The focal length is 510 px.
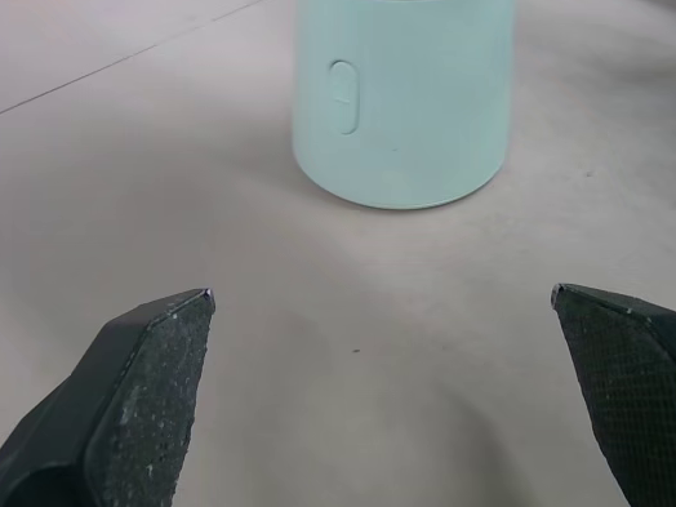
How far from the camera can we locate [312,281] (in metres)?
0.14

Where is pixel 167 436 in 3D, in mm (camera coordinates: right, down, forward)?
(-25, 27, 75)

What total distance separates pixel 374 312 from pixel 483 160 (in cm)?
6.5

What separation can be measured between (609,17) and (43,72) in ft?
0.90

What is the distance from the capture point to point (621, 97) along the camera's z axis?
0.20 metres

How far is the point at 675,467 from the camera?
0.06m

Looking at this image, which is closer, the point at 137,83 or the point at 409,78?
the point at 409,78

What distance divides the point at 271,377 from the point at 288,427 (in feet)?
0.04

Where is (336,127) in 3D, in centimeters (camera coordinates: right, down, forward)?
(0.0, -3.8, 15.5)

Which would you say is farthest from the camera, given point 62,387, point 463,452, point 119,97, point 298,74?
point 119,97

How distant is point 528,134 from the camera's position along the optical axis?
0.613 feet

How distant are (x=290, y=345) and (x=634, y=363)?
0.260 feet

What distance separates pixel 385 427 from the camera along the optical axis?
0.11 metres

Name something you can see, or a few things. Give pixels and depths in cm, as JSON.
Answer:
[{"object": "small oval switch", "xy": [343, 96], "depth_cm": 14.7}]

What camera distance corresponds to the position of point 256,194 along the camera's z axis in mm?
171

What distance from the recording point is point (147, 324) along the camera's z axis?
7.5 cm

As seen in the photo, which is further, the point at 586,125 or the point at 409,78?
the point at 586,125

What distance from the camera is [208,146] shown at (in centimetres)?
19.1
